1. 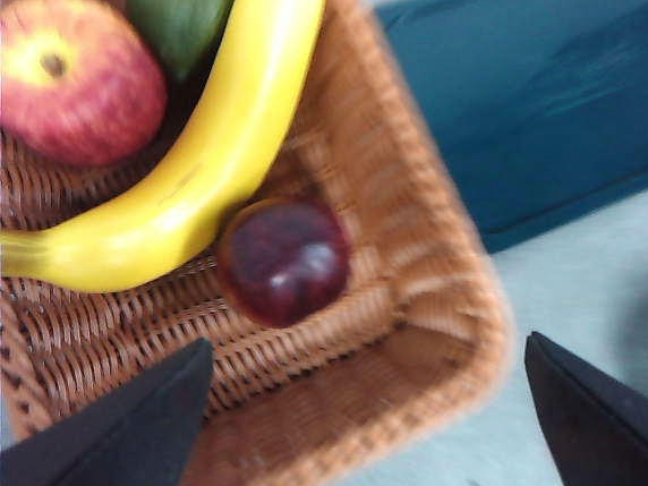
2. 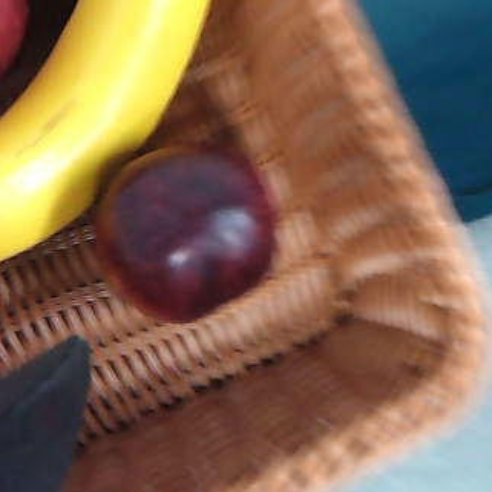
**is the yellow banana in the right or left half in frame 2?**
left

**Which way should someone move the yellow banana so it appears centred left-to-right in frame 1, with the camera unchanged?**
right

